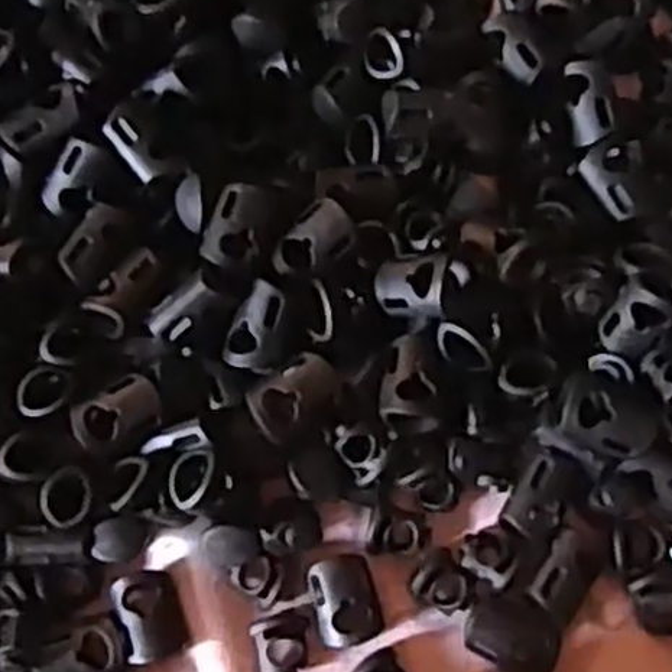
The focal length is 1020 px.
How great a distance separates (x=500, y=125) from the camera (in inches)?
9.74

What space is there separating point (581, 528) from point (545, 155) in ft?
0.29

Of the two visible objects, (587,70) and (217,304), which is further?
(587,70)

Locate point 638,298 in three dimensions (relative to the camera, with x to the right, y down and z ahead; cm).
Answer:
(6.4, -0.8, 21.9)

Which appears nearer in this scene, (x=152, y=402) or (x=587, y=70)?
(x=152, y=402)

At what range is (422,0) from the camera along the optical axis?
0.26m

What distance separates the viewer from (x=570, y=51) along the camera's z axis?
256mm

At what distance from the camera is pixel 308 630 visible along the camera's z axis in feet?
0.74

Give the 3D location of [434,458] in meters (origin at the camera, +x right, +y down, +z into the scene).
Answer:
(0.022, 0.028, 0.230)

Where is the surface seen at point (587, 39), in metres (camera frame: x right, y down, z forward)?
(0.061, -0.072, 0.254)

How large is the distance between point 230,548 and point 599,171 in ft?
0.40

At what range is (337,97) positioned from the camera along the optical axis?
246 mm

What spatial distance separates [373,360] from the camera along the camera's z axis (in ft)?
0.74

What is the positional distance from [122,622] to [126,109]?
0.376ft

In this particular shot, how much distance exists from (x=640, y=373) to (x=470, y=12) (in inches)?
4.00

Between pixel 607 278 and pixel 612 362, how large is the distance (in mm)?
19

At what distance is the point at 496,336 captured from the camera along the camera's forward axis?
22.7 centimetres

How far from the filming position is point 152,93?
0.24 m

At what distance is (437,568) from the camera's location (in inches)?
8.94
